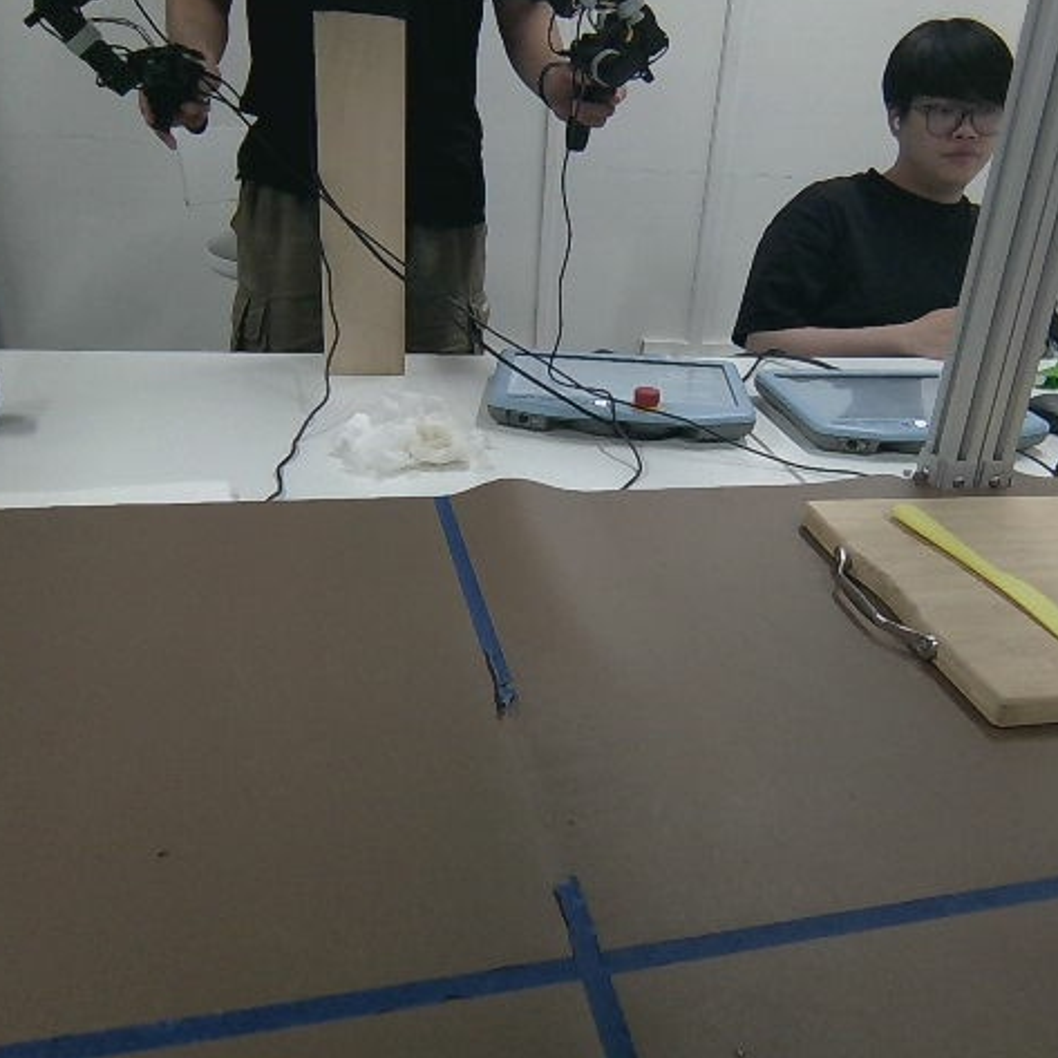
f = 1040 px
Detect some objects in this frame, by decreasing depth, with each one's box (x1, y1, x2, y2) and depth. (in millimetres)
- wooden plank: [315, 11, 407, 374]; 1112 mm
- white crumpled tissue: [331, 394, 488, 476]; 1012 mm

